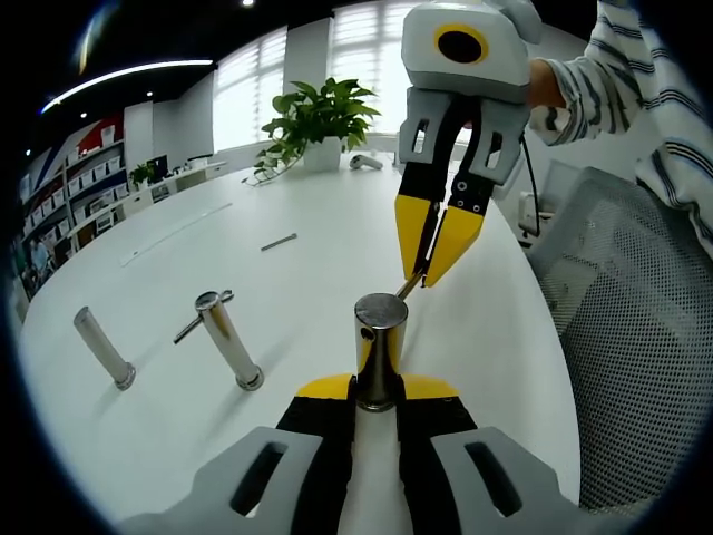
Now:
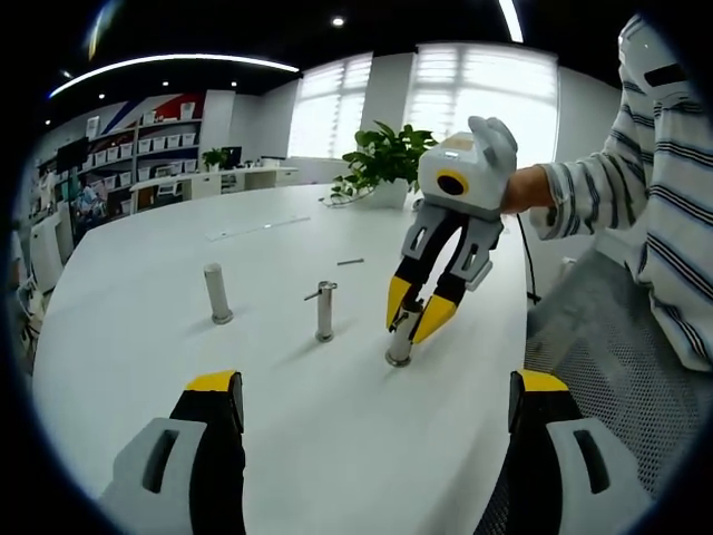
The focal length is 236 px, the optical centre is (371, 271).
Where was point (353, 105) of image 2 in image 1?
[273, 82]
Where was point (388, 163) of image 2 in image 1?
[313, 121]
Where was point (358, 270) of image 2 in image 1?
[290, 250]
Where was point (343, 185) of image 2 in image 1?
[267, 158]
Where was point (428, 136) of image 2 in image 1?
[354, 85]
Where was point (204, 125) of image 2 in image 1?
[127, 144]
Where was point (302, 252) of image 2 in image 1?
[218, 246]
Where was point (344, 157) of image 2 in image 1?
[265, 129]
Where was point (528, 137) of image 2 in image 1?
hidden
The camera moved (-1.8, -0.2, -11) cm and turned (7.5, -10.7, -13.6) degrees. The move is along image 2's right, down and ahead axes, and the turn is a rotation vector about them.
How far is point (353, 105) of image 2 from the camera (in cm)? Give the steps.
In image 1: (273, 82)
Lens distortion: too large to triangulate
Depth by eye ≈ 274.4 cm
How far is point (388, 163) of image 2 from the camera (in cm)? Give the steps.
In image 1: (313, 121)
Lens distortion: too large to triangulate
Depth by eye ≈ 81.9 cm
